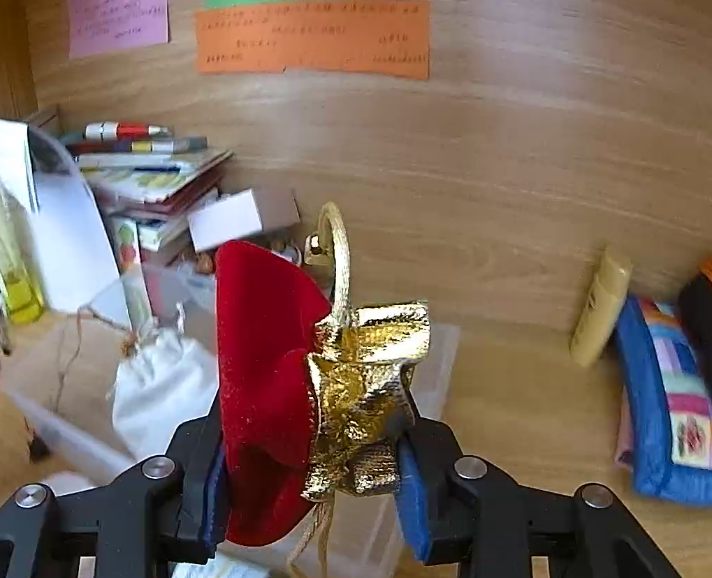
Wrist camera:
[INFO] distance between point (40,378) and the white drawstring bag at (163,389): 9.3 cm
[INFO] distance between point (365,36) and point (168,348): 27.5 cm
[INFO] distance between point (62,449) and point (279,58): 34.3 cm
